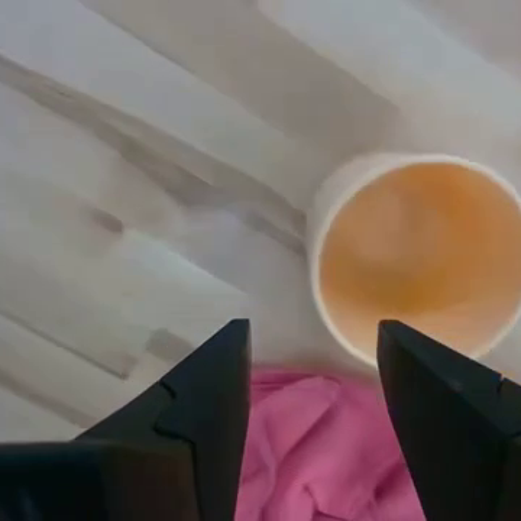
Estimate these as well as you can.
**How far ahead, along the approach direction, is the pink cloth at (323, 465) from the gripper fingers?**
12.1 cm along the approach axis.

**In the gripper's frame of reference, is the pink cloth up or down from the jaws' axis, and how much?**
Around 15.5 cm down, I think.

